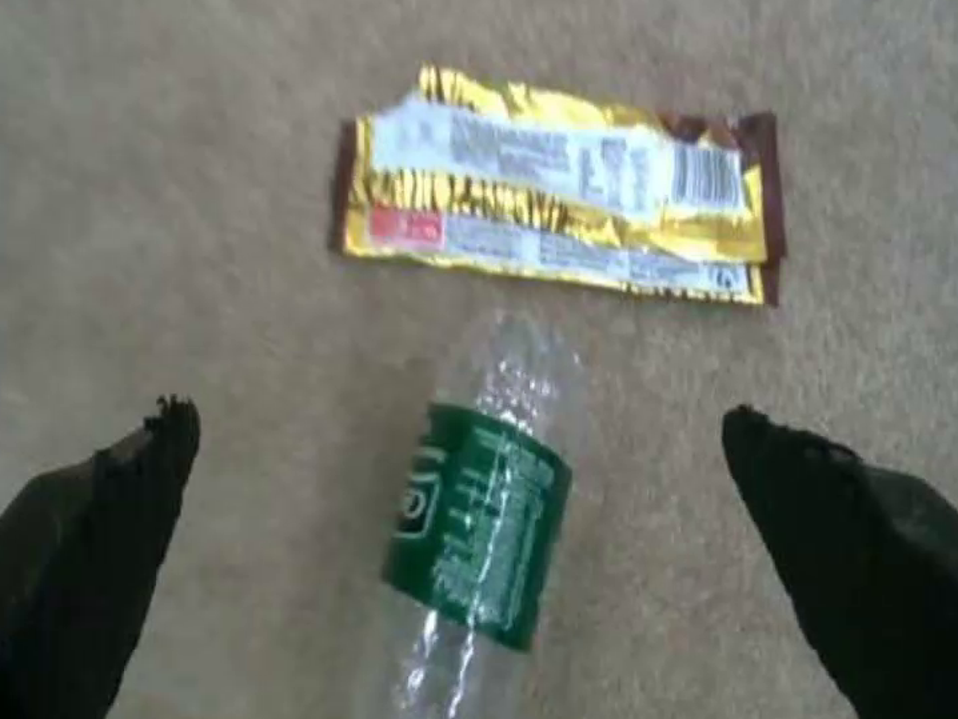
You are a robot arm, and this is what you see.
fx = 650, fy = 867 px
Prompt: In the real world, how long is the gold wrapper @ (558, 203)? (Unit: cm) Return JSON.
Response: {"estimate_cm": 21.0}

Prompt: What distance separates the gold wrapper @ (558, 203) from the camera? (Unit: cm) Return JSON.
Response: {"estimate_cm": 32.1}

